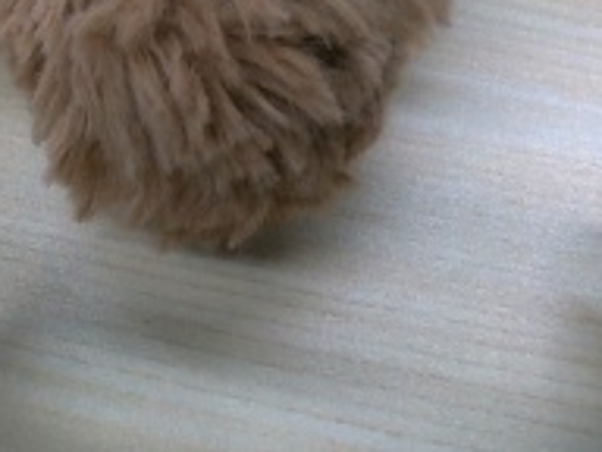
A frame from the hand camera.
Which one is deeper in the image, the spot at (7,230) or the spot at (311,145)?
The spot at (7,230).

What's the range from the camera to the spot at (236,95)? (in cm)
7.2 centimeters.

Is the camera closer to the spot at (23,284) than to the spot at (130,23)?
No.

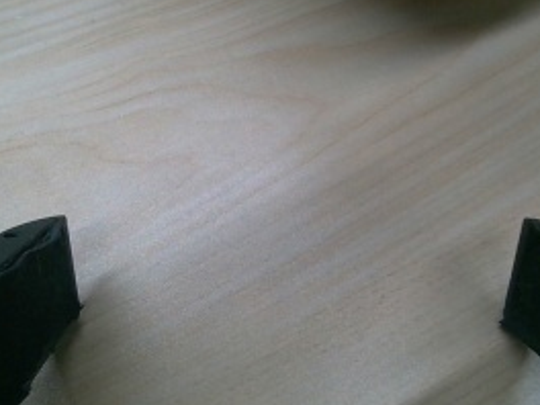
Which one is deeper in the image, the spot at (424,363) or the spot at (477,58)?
The spot at (477,58).

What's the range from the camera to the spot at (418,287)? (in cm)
10.0 centimeters.

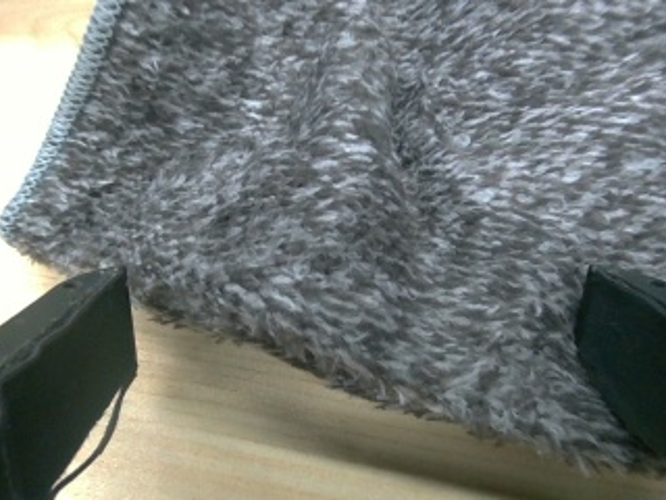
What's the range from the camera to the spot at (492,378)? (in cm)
7.8 centimeters.

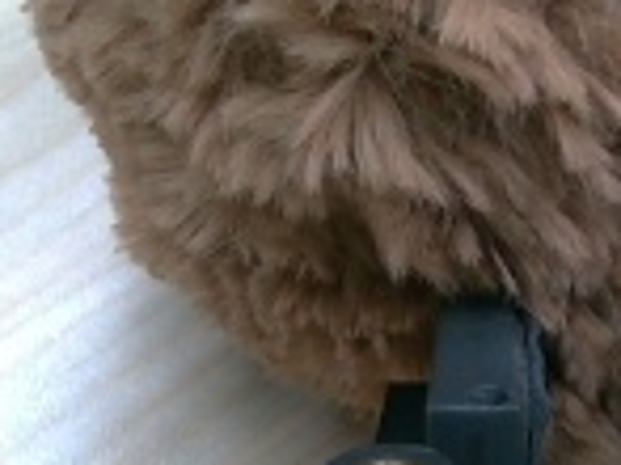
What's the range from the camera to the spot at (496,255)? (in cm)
8.8 centimeters.

